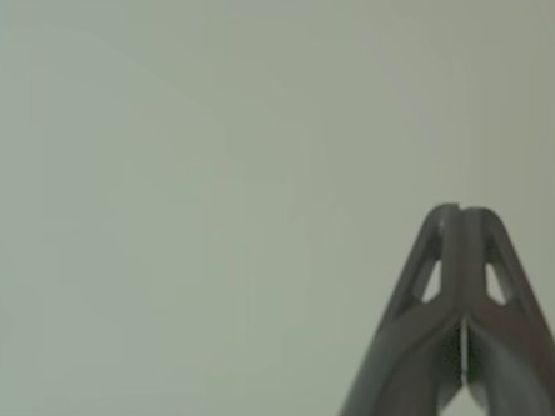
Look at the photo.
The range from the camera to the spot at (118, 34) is 25.5 in.
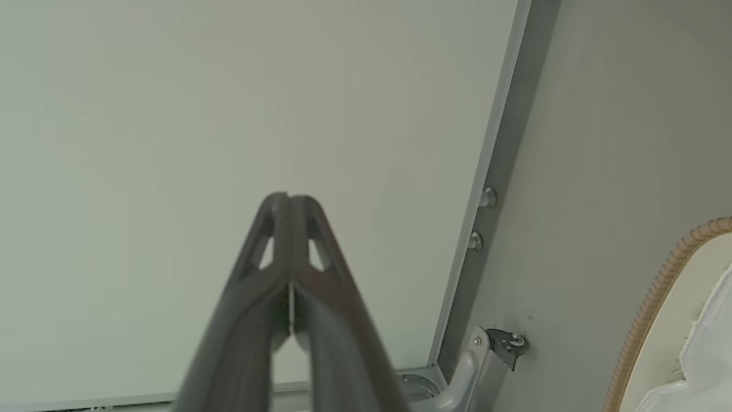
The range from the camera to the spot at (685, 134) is 22.1 in.
